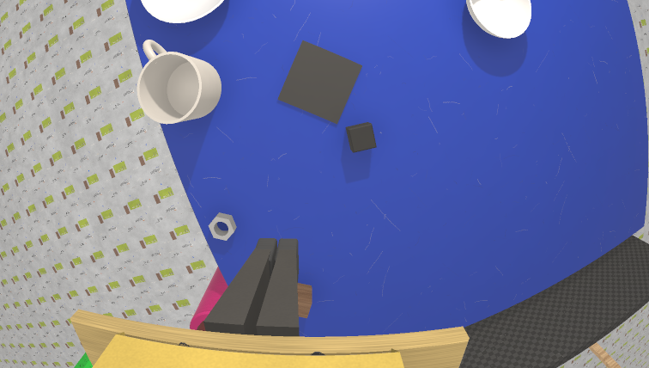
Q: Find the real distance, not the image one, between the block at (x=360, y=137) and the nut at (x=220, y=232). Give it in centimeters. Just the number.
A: 23.1
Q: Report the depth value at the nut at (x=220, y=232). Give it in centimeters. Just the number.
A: 43.5
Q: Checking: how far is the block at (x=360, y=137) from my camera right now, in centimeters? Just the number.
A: 38.9
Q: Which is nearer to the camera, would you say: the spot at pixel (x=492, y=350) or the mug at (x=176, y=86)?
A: mug at (x=176, y=86)
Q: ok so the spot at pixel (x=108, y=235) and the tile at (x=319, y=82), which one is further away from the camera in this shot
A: spot at pixel (x=108, y=235)
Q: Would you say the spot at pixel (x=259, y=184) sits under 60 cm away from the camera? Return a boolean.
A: True
